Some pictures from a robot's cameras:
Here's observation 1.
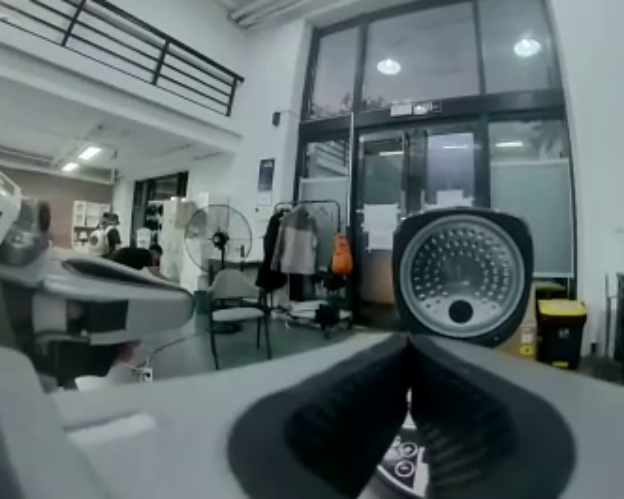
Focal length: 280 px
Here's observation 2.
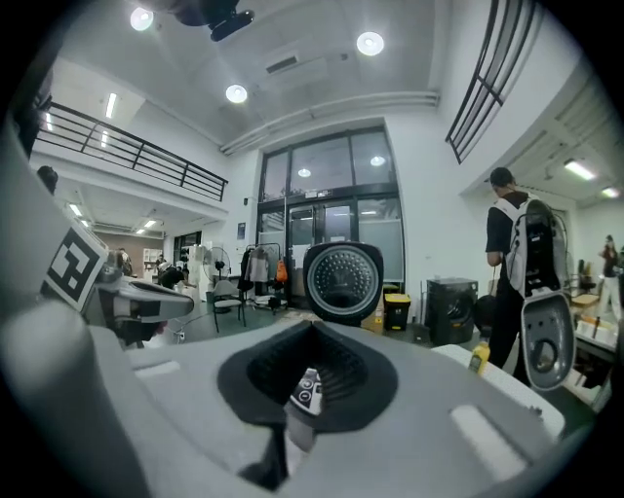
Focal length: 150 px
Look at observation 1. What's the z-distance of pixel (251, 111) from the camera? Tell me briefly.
Roughly 4.20 metres from the viewpoint.
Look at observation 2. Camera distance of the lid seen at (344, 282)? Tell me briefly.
It's about 0.47 metres away.
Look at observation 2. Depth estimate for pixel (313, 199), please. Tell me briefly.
It's roughly 3.26 metres from the lens.
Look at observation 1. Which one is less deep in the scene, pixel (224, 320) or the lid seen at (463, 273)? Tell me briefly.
The lid seen at (463, 273) is the nearer one.
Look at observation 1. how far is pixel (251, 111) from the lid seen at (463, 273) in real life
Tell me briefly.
About 4.49 metres, straight-line.
